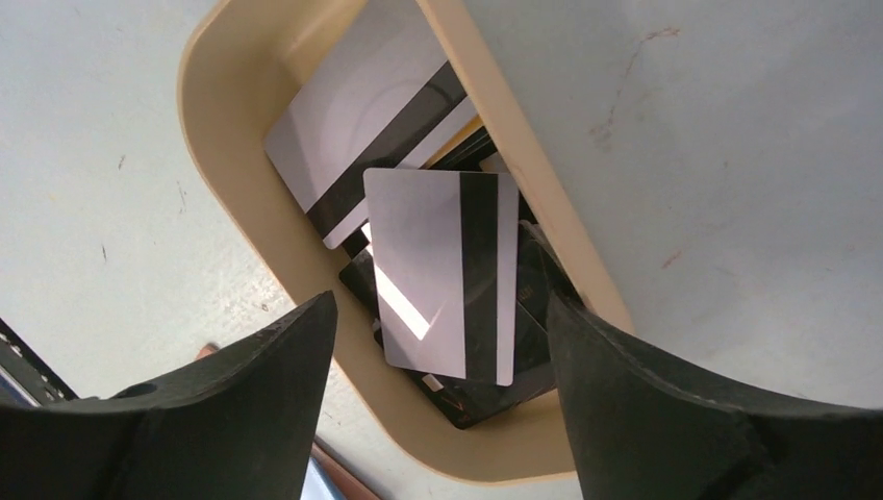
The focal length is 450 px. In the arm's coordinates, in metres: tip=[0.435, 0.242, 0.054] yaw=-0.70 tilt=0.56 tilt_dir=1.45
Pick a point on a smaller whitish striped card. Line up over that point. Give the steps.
Smaller whitish striped card: pixel (443, 214)
Where the gripper would land: (454, 280)
Offset right in the picture ≈ -0.005 m
Offset up in the picture ≈ 0.025 m
Picture right, in the arm's axes = (cos(yaw), sin(yaw)) = (cos(-0.70), sin(-0.70)) = (0.765, -0.644)
Picture up, in the arm's axes = (-sin(yaw), cos(yaw)) = (0.644, 0.765)
Move = offset right · picture right + offset up · picture up = -0.005 · (0.765, -0.644) + 0.025 · (0.644, 0.765) = (0.012, 0.022) m
Goal = tip + move = (0.435, 0.242) + (0.012, 0.022) = (0.447, 0.264) m
Length of the move = √(0.012² + 0.022²) = 0.025 m
Lined up already (within 0.02 m)? 0.025 ≥ 0.02, so no
